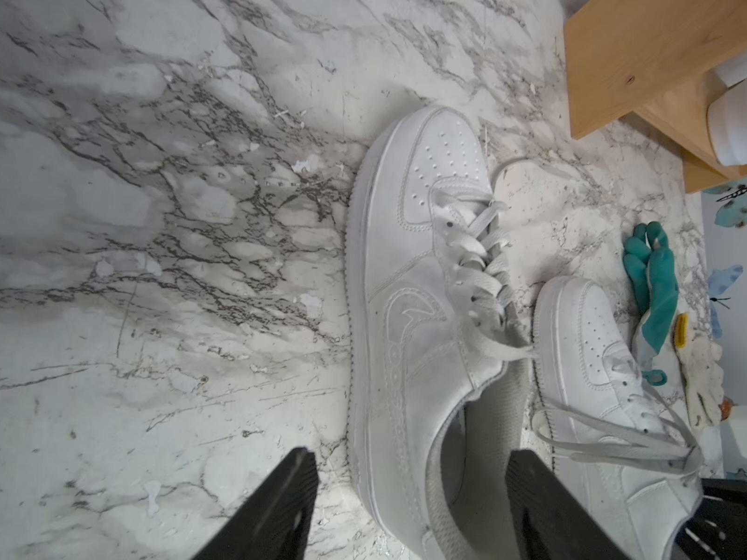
Q1. From the camera's angle, does the shoe located at [439, 341] head right if it's pushed away from the white sneaker located at [626, 471]?
A1. No.

Q2. If the image is given a quarter turn counterclockwise, would the white sneaker located at [626, 471] end up above or below the shoe located at [439, 341]?
A2. Above.

